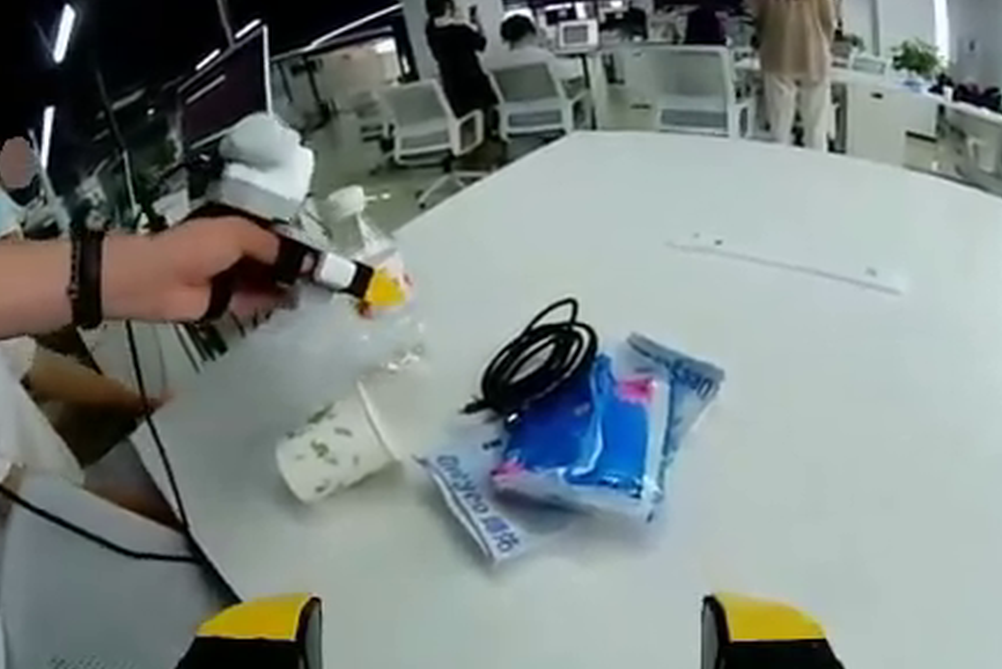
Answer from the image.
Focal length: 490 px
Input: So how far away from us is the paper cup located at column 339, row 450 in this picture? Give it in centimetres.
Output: 32.3 cm
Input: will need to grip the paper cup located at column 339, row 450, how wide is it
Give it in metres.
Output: 0.054 m
